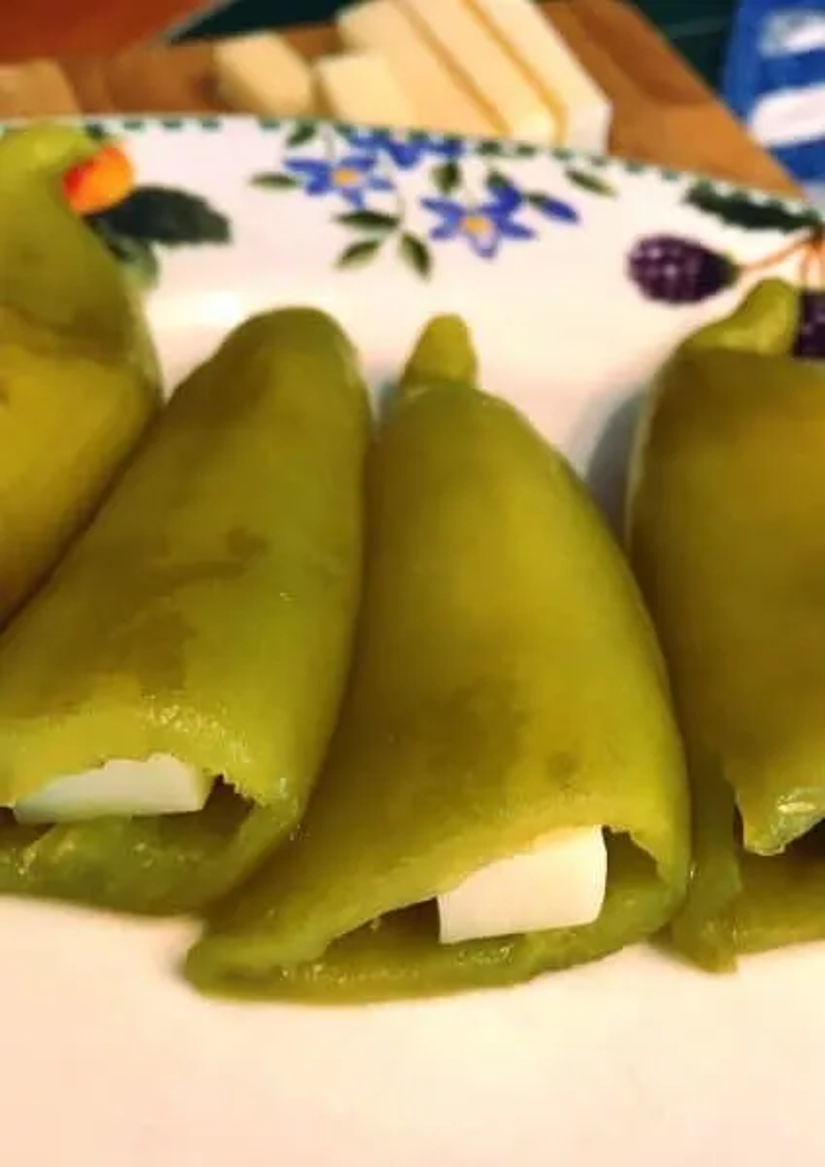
Please compute the straight-line distance between the stuffed chili pepper at x=473, y=732 and the block of white cheese at x=119, y=792. Give it in centimetres. Roughly is fine.

approximately 4 cm

